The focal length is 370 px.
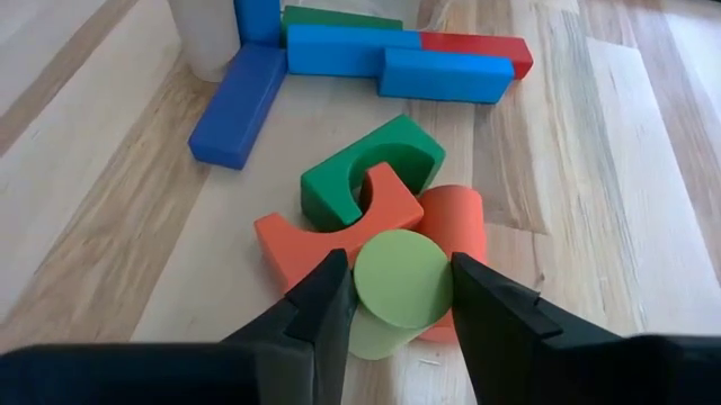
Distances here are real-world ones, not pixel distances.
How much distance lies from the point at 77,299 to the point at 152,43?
0.498 feet

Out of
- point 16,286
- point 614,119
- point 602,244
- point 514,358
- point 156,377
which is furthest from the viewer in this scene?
point 614,119

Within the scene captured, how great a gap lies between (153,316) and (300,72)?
0.484 feet

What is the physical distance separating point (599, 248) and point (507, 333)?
0.491ft

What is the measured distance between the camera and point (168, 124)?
0.611 ft

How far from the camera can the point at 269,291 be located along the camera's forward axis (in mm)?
152

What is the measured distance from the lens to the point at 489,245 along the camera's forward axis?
17.7 centimetres

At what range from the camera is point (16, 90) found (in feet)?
0.60

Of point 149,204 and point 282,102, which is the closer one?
point 149,204

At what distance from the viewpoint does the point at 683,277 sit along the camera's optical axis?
0.601 feet

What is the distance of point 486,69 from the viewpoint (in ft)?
0.67

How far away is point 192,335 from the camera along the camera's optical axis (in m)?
0.14

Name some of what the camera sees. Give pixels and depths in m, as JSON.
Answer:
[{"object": "upright light-green cylinder", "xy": [397, 286], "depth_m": 0.098}, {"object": "orange arch", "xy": [304, 250], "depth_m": 0.132}, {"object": "orange cylinder", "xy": [453, 239], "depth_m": 0.145}, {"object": "green arch", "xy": [363, 165], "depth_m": 0.160}]

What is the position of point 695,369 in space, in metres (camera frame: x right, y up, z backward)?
(0.031, -0.016, -0.034)

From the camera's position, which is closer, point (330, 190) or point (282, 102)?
point (330, 190)

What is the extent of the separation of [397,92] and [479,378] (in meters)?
0.17

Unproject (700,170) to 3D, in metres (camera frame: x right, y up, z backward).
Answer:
(0.207, 0.022, -0.223)

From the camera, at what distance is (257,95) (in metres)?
0.19
